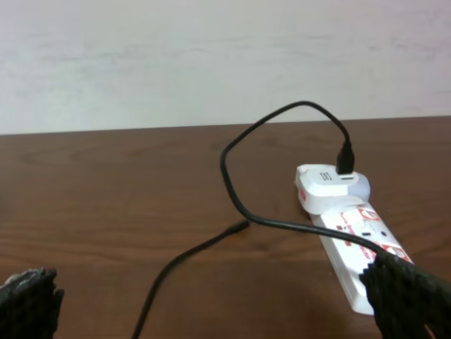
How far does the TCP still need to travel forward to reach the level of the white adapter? About 21.9 centimeters along the axis.
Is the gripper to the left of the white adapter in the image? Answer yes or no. yes
